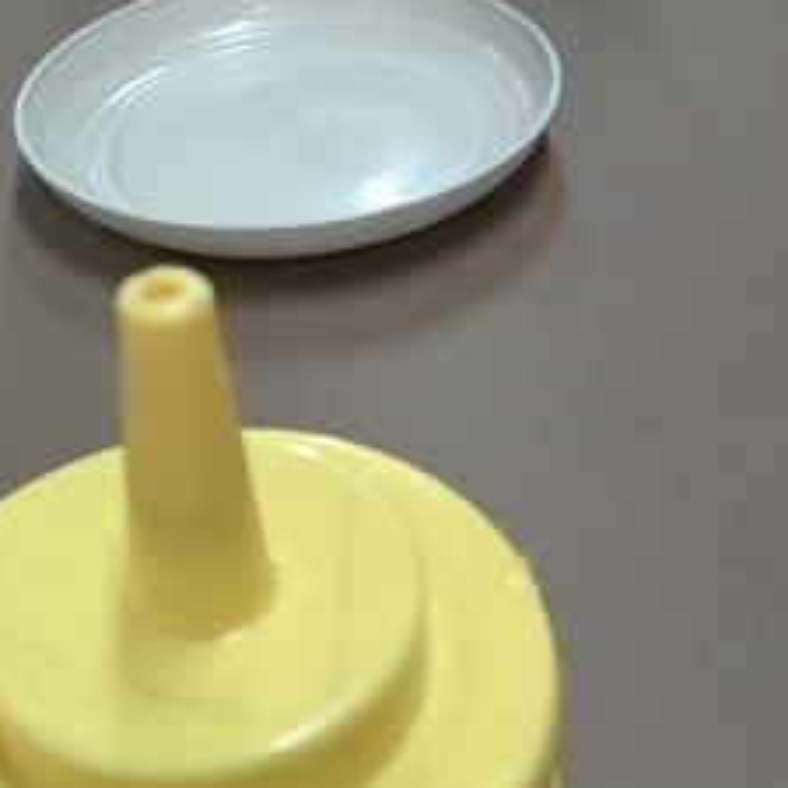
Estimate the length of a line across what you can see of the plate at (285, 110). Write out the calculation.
Physical size ~ 19.4 cm
Edge pixels: (15, 113), (551, 113)
Size in pixels = 551 - 15 = 536 px
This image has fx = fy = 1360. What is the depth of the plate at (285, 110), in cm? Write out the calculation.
Depth = focal length * physical size / size in pixels = 1360 * 19.4 / 536 = 49.2 cm
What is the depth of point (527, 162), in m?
0.49
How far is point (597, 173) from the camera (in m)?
0.49
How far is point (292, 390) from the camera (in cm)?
39.9
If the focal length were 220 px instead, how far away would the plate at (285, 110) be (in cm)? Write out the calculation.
Depth = focal length * physical size / size in pixels = 220 * 19.4 / 536 = 8.0 cm
